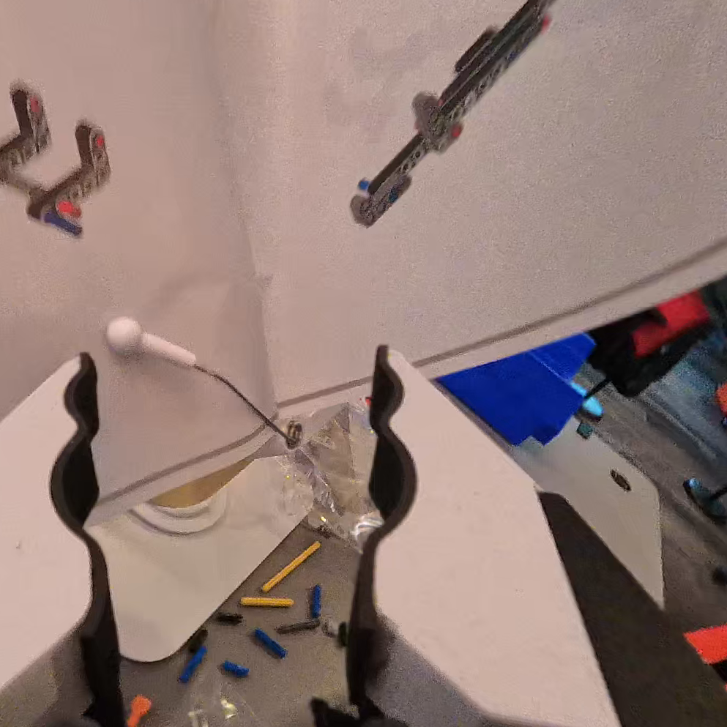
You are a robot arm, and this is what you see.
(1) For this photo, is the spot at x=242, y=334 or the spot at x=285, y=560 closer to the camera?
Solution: The spot at x=242, y=334.
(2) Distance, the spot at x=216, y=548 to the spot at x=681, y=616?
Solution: 94.4 in.
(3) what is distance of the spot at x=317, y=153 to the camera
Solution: 7.9 in.
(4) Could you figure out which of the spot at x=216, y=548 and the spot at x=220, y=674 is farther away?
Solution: The spot at x=216, y=548.
